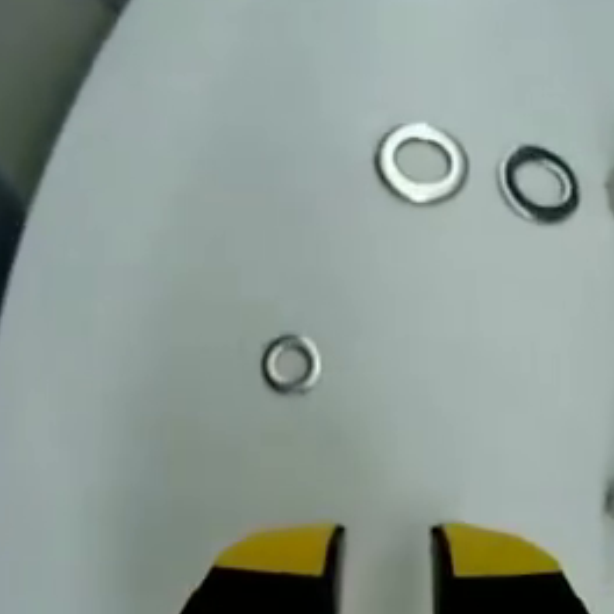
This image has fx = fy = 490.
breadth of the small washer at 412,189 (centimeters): 3.5
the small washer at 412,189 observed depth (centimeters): 18.0
